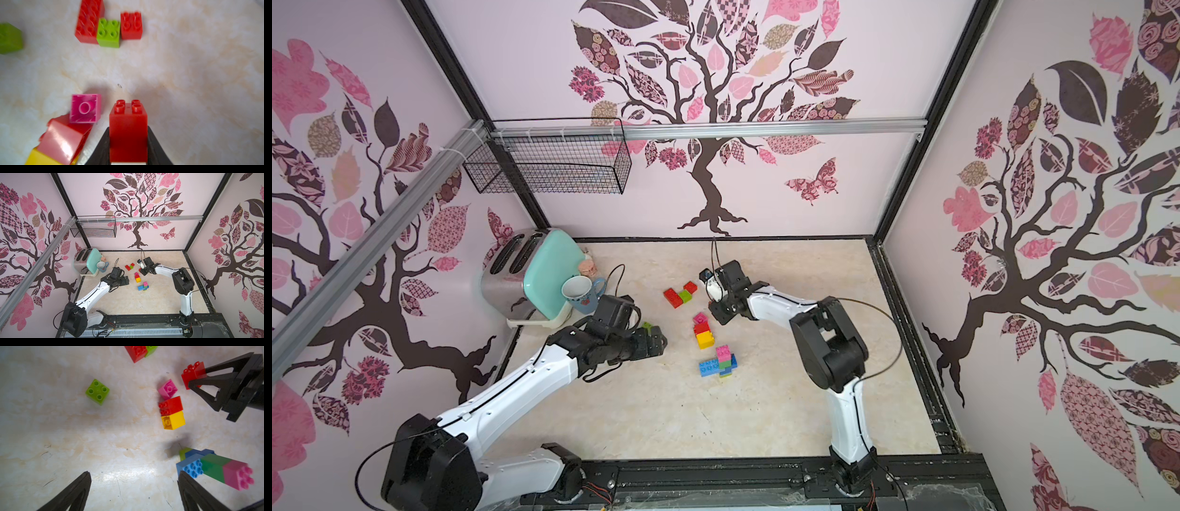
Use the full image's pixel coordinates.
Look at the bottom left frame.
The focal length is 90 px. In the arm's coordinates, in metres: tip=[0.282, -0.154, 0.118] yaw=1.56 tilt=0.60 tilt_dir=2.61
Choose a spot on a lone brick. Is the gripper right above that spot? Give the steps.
Lone brick: at (97, 392)
Spot straight below the gripper: (116, 452)
Offset right in the picture ≈ -0.038 m
Offset up in the picture ≈ 0.109 m
Picture right, in the arm's axes = (cos(yaw), sin(yaw)) = (cos(1.56), sin(1.56)) = (0.011, 1.000)
Picture up, in the arm's axes = (-sin(yaw), cos(yaw)) = (-1.000, 0.011)
Move = offset right × picture right + offset up × picture up = -0.038 × (0.011, 1.000) + 0.109 × (-1.000, 0.011) = (-0.109, -0.037) m
New position = tip + move = (0.282, -0.154) + (-0.109, -0.037) = (0.173, -0.191) m
Distance to move = √((-0.109)² + (-0.037)²) = 0.115 m
Lined up (within 0.02 m)? 0.115 ≥ 0.02, so no
